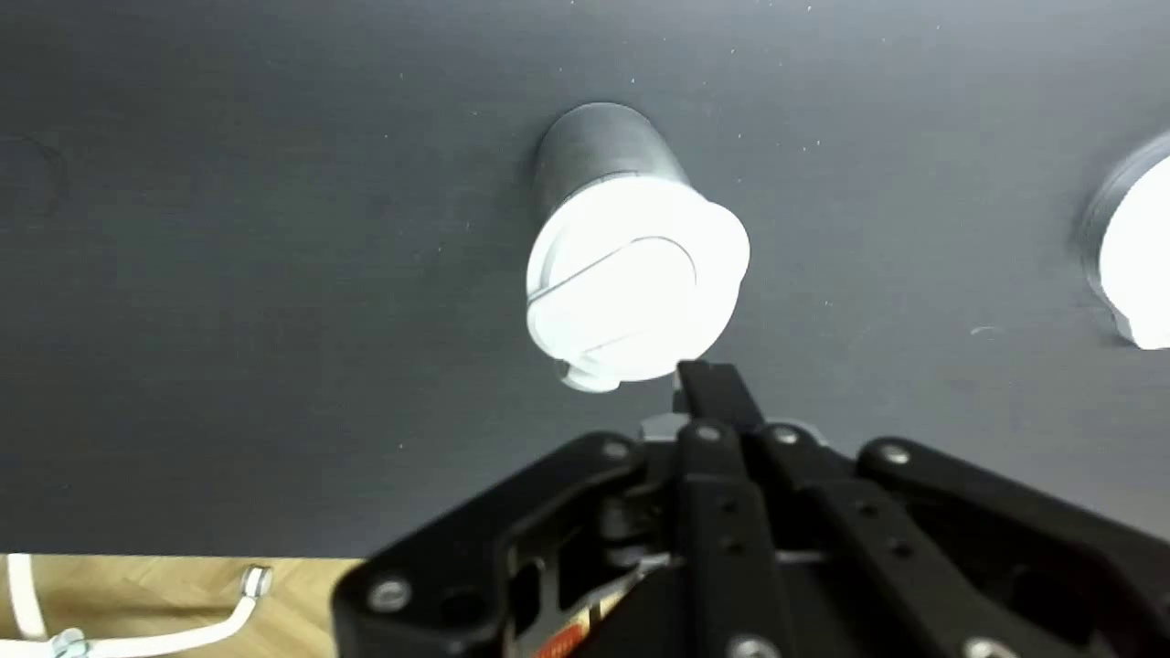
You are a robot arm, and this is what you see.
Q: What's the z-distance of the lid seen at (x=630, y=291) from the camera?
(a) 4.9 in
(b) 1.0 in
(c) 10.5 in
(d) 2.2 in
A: c
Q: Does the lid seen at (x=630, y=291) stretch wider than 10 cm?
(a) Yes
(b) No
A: b
